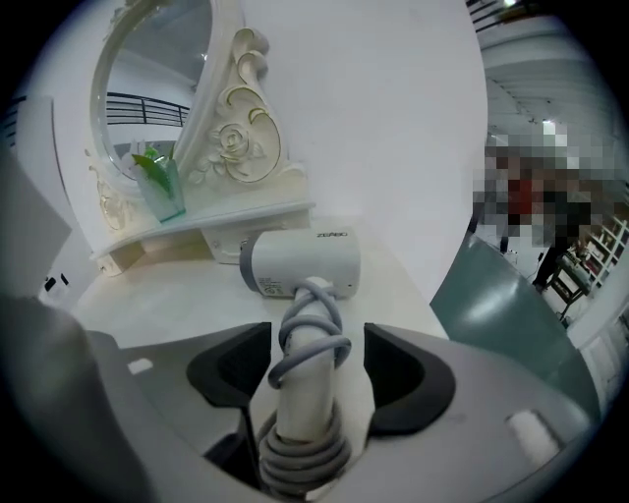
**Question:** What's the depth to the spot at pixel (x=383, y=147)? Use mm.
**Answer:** 235mm.

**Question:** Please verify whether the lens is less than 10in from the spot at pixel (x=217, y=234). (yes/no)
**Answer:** Yes.

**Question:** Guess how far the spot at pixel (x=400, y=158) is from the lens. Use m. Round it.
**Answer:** 0.25m.

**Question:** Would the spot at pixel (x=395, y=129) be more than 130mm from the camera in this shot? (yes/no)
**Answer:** Yes.

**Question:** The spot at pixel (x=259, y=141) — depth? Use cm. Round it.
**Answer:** 21cm.

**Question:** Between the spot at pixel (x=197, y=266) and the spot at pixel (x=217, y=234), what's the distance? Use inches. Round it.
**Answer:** 3in.

